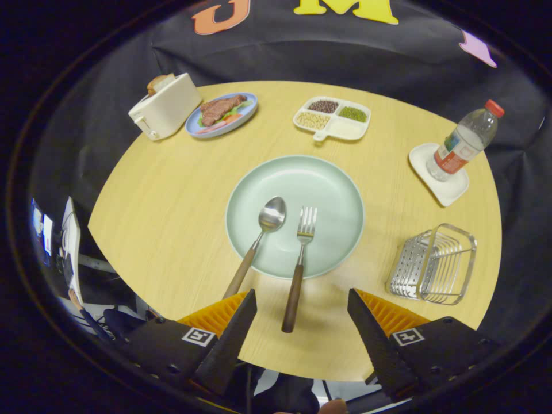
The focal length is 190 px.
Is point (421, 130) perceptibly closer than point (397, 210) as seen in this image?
No

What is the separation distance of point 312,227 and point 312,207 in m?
0.037

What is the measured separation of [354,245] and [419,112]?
50.9 centimetres

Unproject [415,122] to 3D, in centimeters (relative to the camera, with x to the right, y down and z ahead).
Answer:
(35.2, -26.4, 33.3)

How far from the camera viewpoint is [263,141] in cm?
36.3

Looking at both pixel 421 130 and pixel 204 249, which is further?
pixel 421 130

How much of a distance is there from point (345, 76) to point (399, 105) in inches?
8.94

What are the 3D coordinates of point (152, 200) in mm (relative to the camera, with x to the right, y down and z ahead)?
(-281, -18, 347)

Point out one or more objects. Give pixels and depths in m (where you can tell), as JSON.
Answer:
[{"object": "cream toaster", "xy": [164, 107]}, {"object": "round wooden table", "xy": [165, 207], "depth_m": 0.330}, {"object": "white divided tray", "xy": [332, 118], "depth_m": 0.344}, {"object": "clear water bottle", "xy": [465, 140]}, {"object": "white coaster", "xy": [441, 192], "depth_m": 0.238}, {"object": "blue plate", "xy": [246, 114], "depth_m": 0.363}]

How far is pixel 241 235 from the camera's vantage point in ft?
0.879

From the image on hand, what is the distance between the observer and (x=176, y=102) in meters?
0.367

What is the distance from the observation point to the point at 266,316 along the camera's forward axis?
21.8 centimetres

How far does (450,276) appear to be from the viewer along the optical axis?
176mm

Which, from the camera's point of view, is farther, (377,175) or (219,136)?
(219,136)

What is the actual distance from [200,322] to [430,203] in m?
0.366

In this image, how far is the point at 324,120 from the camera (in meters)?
0.347

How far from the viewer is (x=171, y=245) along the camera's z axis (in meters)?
0.291

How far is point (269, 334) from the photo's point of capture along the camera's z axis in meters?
0.204
